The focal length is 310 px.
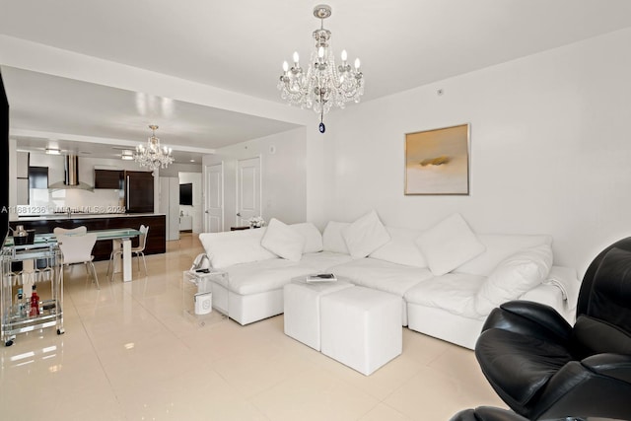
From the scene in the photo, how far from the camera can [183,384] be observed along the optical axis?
2.15m

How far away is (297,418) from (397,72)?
3.50 m

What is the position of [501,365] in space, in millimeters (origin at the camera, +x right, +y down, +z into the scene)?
(937, 781, 1562)

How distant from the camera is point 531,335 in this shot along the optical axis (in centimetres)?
188

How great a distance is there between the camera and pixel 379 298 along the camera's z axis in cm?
247

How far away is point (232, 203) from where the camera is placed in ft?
23.3

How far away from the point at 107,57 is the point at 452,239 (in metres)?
4.09

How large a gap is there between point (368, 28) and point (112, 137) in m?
5.79

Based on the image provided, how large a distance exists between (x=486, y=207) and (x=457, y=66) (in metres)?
1.61

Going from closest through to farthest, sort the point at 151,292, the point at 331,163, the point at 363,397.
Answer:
1. the point at 363,397
2. the point at 151,292
3. the point at 331,163

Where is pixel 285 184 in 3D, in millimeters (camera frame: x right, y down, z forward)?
(-543, -463, 5594)

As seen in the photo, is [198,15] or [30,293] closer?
[198,15]

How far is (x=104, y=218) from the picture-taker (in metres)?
6.44

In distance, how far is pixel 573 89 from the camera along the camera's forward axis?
294cm

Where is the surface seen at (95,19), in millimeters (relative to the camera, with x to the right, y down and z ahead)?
(-1747, -1517, 2455)

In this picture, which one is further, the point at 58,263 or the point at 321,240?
the point at 321,240

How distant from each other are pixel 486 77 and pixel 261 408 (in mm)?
3847

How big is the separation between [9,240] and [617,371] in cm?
537

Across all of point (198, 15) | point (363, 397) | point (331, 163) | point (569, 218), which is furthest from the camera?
point (331, 163)

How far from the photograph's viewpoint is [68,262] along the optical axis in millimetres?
4301

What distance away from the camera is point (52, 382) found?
2.18 metres

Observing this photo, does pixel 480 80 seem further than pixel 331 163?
No

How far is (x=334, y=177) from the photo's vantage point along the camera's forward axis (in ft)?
17.4
